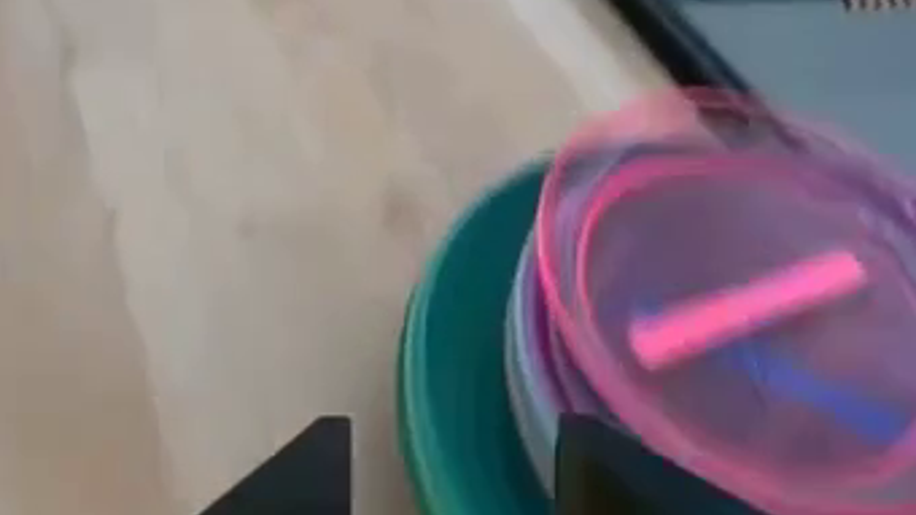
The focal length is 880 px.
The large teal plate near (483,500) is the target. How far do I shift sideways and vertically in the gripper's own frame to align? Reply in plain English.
It's 2 cm to the right and 7 cm down.
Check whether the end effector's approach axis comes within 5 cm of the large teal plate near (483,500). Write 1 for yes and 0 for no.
0
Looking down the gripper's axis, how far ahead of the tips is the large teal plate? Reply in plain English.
It's 10 cm.
